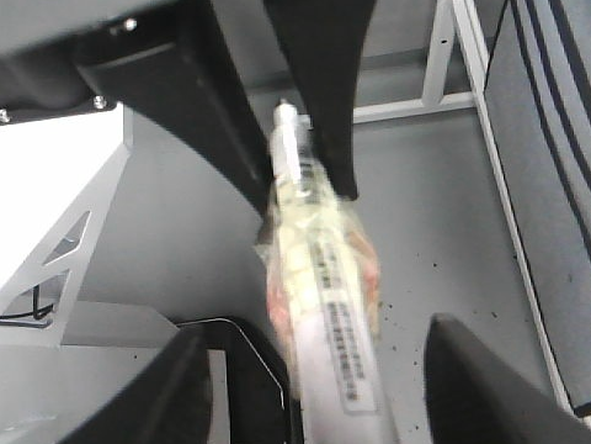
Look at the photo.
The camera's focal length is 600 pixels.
Q1. Of the surface at (530, 52) and the surface at (239, 387), which sits deeper in the scene?
A1. the surface at (239, 387)

Q2. How far is the surface at (110, 259) from where the picture was taken?
A2. about 1200 mm

Q3. What is the distance between the camera and the surface at (571, 379)?
A3. about 581 mm

Q4. Need depth of the surface at (243, 207) from the camera.
A4. about 1207 mm

Q5. How far off is the surface at (75, 410) from whoever took this picture?
A5. about 580 mm

Q6. Report the point-to-point distance between the surface at (124, 345) and the surface at (75, 410).
A6. about 128 mm

